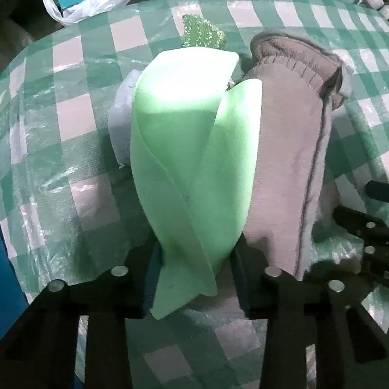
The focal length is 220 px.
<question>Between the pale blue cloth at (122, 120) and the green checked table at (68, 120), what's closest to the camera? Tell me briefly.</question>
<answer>The pale blue cloth, I think.</answer>
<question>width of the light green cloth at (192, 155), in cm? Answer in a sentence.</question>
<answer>That'd be about 5.4 centimetres.</answer>
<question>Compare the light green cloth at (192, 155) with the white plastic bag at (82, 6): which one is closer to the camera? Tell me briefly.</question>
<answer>The light green cloth.</answer>
